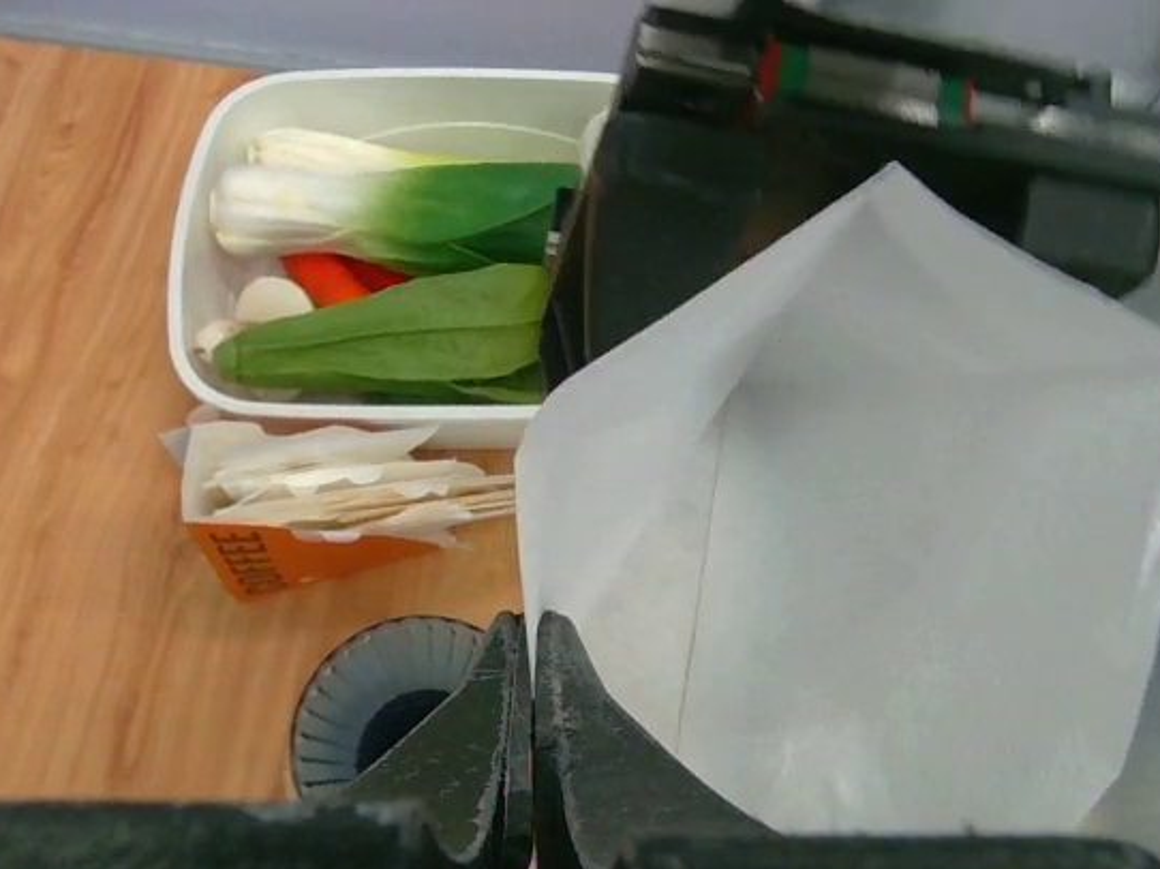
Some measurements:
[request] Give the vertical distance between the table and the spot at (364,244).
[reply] 5.6 centimetres.
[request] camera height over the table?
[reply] 54.3 centimetres.
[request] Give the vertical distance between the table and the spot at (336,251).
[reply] 4.5 centimetres.
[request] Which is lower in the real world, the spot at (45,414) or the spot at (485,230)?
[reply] The spot at (45,414).
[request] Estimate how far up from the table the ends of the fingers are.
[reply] 39.9 centimetres.
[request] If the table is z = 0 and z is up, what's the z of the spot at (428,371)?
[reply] 6.6 centimetres.
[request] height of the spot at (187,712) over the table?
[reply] 0.0 centimetres.
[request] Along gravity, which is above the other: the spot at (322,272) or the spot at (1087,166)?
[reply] The spot at (1087,166).
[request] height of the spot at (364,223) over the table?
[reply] 6.6 centimetres.
